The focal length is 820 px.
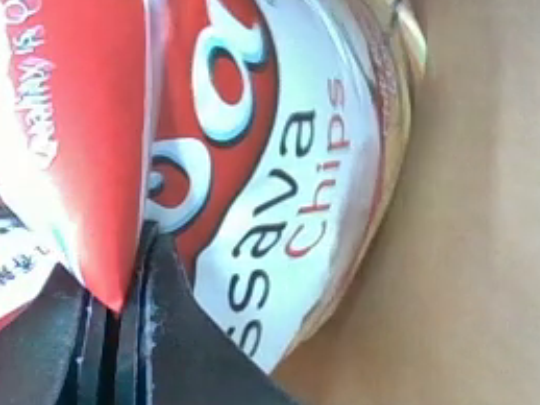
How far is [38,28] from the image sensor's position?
110 mm

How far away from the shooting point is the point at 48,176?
0.368 feet

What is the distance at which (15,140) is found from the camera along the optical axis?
11.2cm

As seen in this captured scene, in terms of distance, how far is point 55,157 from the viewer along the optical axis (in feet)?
0.368

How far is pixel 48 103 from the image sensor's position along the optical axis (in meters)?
0.112

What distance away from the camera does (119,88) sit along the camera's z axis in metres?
0.116
